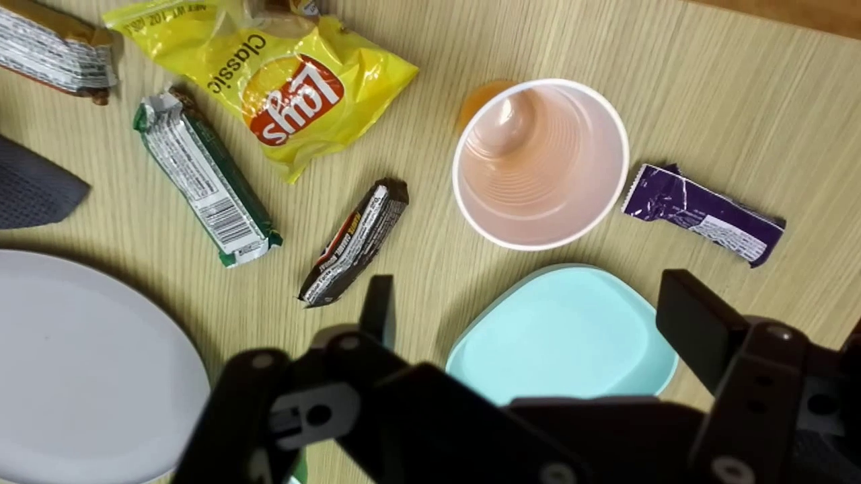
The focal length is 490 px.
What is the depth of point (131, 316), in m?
0.41
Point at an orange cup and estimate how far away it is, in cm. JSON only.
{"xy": [538, 169], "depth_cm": 33.2}
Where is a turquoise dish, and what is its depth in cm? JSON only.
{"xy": [558, 336], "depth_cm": 44.4}
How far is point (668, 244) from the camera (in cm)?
41.0
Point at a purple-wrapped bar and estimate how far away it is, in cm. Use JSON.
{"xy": [706, 212], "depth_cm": 37.1}
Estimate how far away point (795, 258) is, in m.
0.42
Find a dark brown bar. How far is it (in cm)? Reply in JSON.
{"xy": [353, 243], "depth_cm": 36.4}
